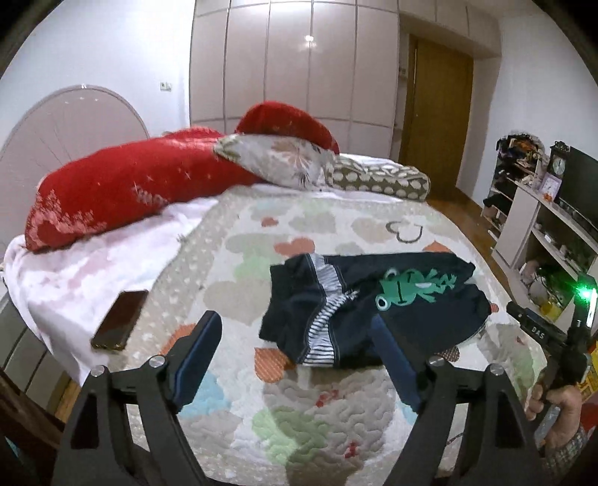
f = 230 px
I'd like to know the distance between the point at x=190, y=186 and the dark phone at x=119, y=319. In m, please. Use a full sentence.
distance from the point at x=190, y=186 to the dark phone at x=119, y=319 is roughly 0.501 meters
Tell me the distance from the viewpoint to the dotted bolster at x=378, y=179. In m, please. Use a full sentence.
From where the picture was taken, the dotted bolster at x=378, y=179 is about 0.792 meters away.
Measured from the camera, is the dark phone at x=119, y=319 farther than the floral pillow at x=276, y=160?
no
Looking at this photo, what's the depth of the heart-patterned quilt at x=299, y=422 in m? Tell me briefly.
The depth of the heart-patterned quilt at x=299, y=422 is 0.218 meters.
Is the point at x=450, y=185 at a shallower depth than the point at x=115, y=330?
no
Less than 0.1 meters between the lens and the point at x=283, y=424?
no
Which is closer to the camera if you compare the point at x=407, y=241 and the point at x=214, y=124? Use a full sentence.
In the depth comparison of the point at x=407, y=241 and the point at x=214, y=124, the closer one is the point at x=407, y=241.
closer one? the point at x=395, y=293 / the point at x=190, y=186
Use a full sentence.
In this photo, of the point at x=395, y=293 and the point at x=190, y=186, the one closer to the camera is the point at x=395, y=293.
